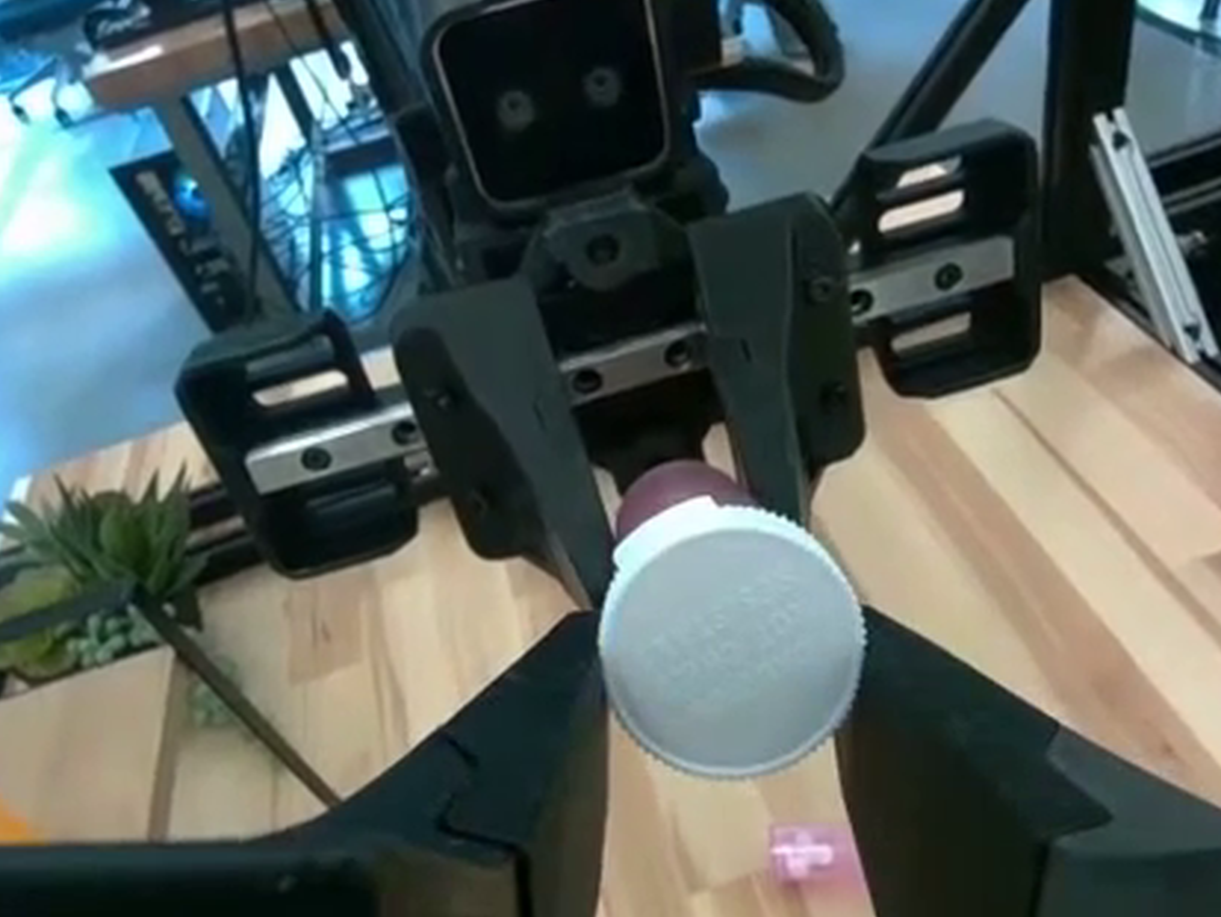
Depth to the white cap seen at (729, 629), please. Tell me briefly.
Answer:
The depth of the white cap seen at (729, 629) is 3.6 inches.
How wide is the white cap seen at (729, 629), for grasping purposes? Tell me briefly.
Answer:
The breadth of the white cap seen at (729, 629) is about 1.0 inches.
